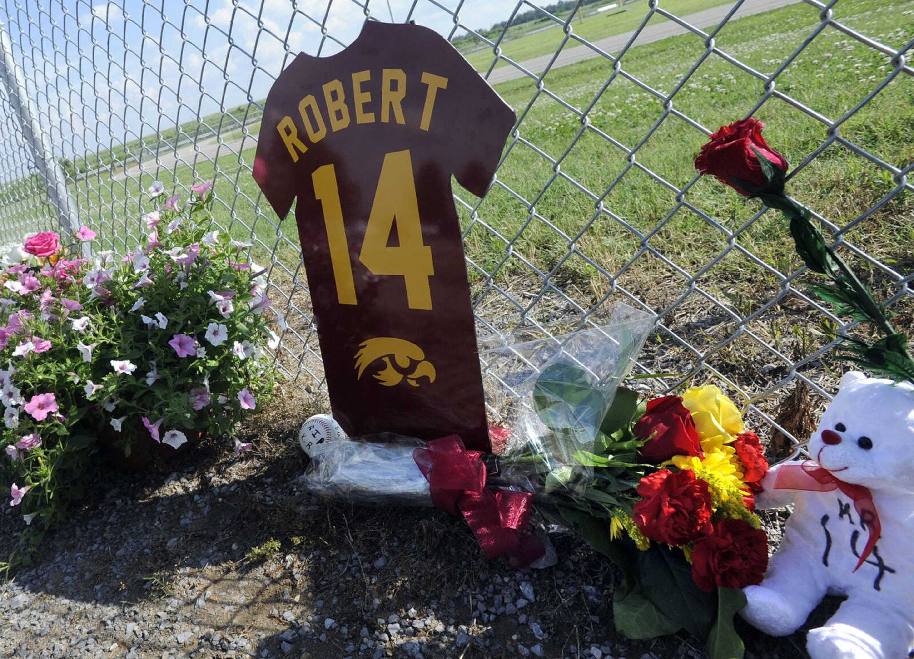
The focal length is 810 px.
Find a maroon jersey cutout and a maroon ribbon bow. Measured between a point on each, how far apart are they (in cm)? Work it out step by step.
Maroon jersey cutout: pixel (388, 222), depth: about 105.2 cm
Maroon ribbon bow: pixel (479, 501), depth: about 106.2 cm
Offset across the image: about 38.4 cm
Depth offset = 106.2 - 105.2 = 1.0 cm
Straight-line distance = sqrt(offset across the image^2 + depth offset^2) = sqrt(38.4^2 + 1.0^2) = 38.4 cm
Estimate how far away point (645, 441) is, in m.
1.002
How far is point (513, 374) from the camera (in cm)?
112.2
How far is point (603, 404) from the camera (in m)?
1.004
